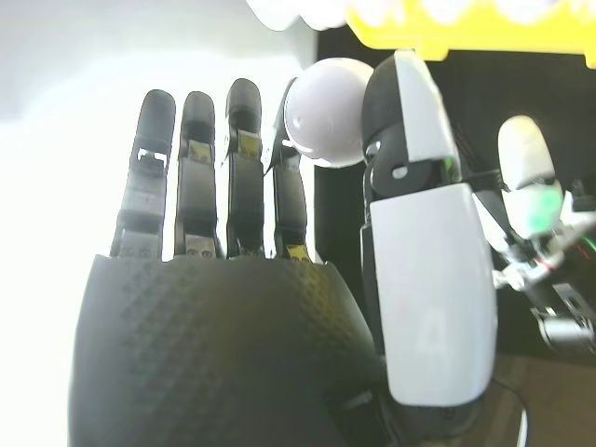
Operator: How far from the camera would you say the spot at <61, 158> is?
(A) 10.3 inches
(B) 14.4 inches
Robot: A
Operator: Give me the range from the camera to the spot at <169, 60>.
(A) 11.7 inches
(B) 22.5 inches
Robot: A
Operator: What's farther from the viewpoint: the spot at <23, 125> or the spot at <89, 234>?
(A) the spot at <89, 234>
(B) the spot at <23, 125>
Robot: A
